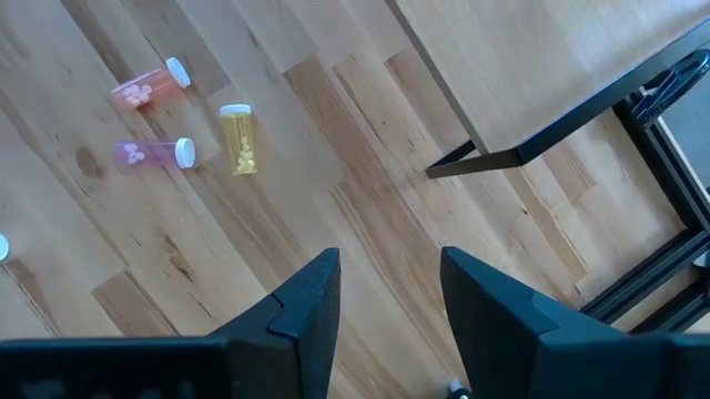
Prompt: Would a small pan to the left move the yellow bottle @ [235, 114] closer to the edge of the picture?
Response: no

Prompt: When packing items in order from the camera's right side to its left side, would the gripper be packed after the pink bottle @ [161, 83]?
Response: no

